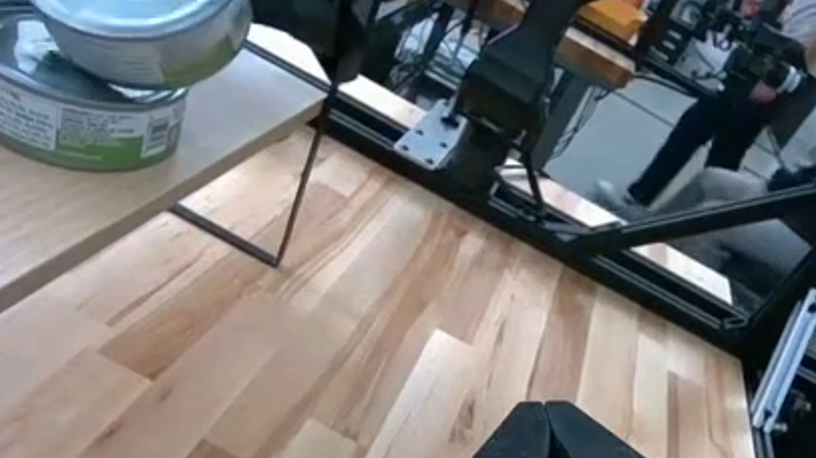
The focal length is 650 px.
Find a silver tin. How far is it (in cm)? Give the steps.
Location: (149, 15)
Edge pixels: (49, 21), (250, 21)
Apparent span = 250 - 49 = 201 px
Actual span ≈ 7.5 cm
Distance = focal length · actual span / apparent span = 650 · 7.5 / 201 = 24.3 cm
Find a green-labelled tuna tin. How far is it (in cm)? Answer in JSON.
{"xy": [81, 123], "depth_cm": 26.1}
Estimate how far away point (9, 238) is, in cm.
23.1
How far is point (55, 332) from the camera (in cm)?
37.8
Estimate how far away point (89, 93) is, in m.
0.259
